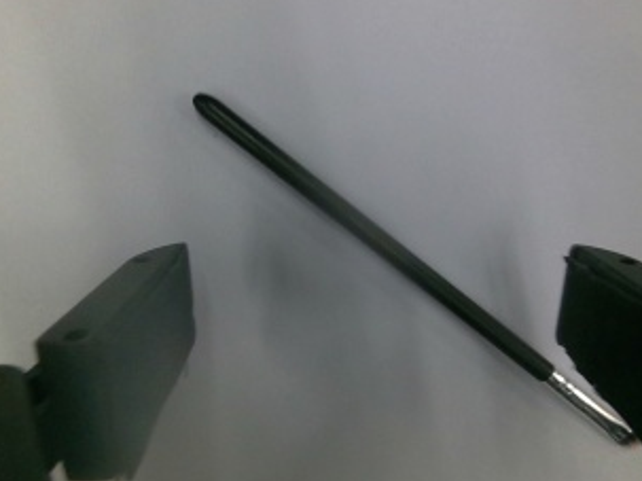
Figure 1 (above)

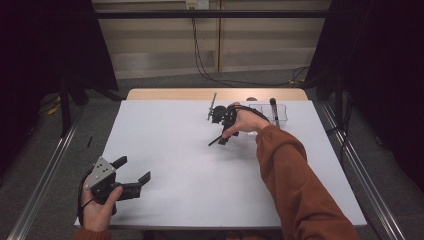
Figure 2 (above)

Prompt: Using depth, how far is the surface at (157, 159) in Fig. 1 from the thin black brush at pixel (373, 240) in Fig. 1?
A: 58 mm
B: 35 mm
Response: A

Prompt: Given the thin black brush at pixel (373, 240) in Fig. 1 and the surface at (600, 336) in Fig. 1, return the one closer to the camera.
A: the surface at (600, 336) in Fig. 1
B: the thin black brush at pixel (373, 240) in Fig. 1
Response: A

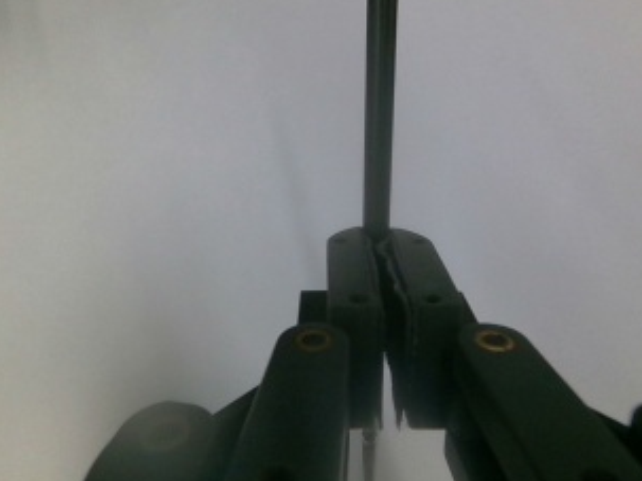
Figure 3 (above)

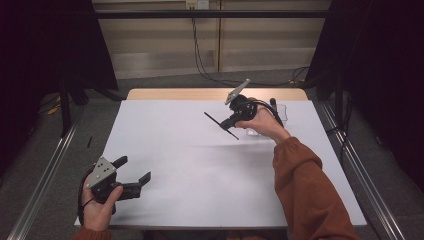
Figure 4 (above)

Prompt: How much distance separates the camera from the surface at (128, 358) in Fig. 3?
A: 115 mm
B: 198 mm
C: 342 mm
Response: B

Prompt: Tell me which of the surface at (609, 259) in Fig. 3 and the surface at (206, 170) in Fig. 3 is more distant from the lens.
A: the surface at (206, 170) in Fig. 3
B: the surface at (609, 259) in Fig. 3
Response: A

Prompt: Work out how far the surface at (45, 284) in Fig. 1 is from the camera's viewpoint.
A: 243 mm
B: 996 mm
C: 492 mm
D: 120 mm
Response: D

